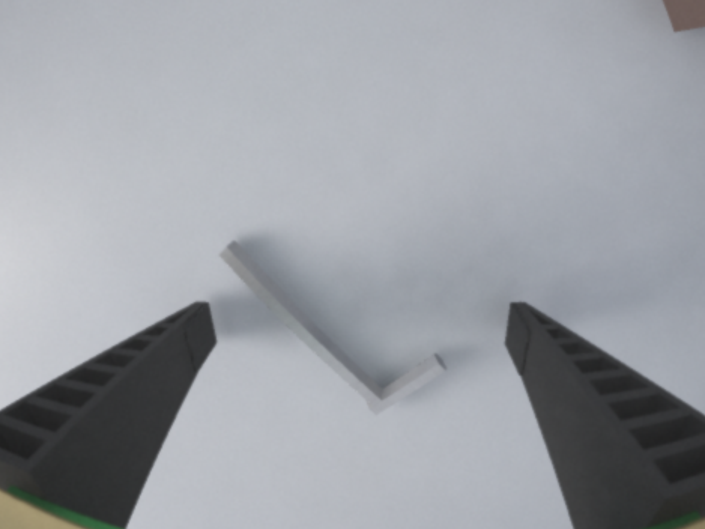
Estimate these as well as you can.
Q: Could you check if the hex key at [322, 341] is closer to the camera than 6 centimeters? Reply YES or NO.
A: NO.
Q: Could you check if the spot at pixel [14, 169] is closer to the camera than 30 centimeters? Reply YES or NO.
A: YES.
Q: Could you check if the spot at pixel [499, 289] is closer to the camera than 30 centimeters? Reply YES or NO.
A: YES.
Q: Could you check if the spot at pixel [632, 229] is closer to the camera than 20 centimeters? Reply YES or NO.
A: YES.
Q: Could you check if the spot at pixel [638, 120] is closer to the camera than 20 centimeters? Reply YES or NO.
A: YES.
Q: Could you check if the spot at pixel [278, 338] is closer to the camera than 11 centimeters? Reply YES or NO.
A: NO.
